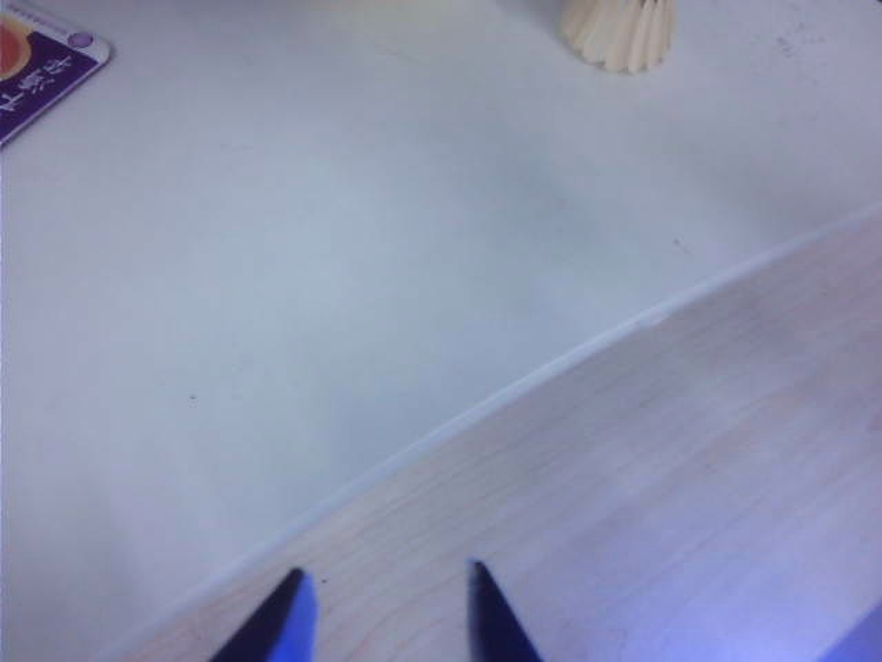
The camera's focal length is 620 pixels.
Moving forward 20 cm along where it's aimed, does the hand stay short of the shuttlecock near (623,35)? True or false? true
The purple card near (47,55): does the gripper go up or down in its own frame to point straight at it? up
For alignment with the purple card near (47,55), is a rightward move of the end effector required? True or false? false
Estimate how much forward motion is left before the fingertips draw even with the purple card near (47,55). 238 mm
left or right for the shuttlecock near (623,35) right
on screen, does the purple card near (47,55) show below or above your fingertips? above
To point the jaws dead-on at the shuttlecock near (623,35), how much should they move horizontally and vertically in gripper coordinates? right by 94 mm / up by 57 mm
